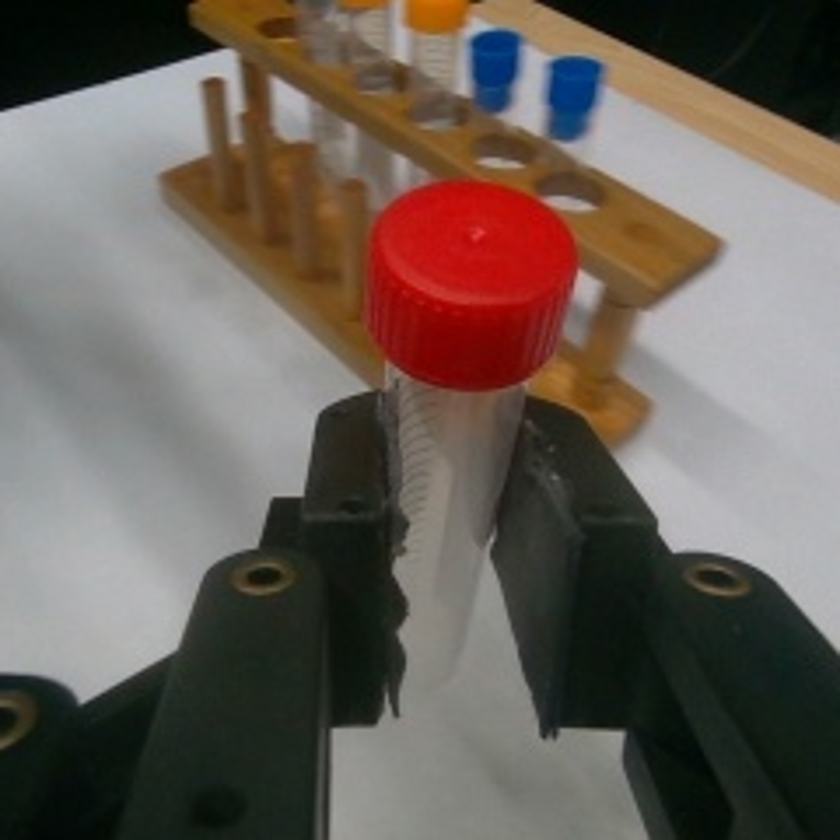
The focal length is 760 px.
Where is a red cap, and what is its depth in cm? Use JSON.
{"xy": [470, 278], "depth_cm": 5.9}
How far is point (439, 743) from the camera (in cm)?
20.9
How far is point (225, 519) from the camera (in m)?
0.255
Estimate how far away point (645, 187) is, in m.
0.393
